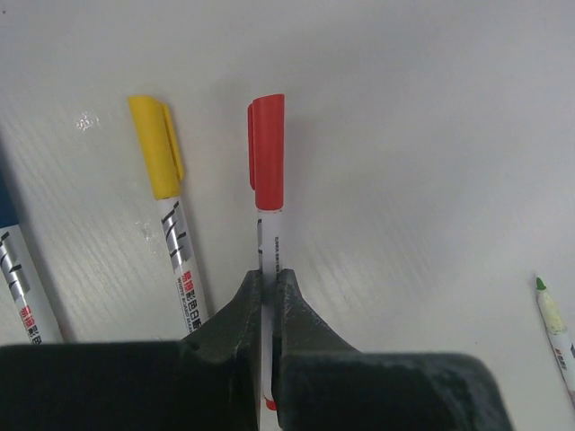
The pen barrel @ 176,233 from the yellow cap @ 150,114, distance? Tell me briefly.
About 1.9 in, straight-line.
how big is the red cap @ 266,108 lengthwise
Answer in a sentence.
I'd say 1.6 in.
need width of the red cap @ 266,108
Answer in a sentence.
I'd put it at 0.4 in.
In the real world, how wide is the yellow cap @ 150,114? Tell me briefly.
About 0.6 in across.
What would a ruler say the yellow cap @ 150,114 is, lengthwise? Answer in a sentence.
My estimate is 1.6 in.
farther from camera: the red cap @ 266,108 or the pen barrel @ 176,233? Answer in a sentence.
The pen barrel is more distant.
